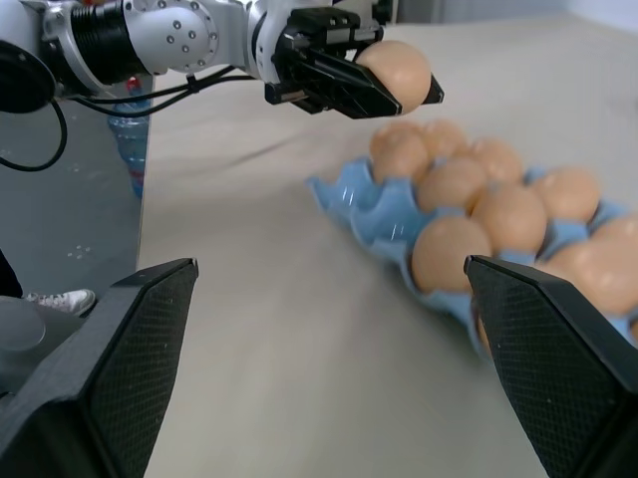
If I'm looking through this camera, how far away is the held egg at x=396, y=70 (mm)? 223 mm
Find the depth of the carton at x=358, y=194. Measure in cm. 28.4 cm
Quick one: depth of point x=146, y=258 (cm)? 26.8 cm
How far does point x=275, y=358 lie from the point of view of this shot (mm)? 206 mm
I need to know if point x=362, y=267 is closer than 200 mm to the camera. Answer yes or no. No
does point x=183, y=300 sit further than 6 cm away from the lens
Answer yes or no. Yes
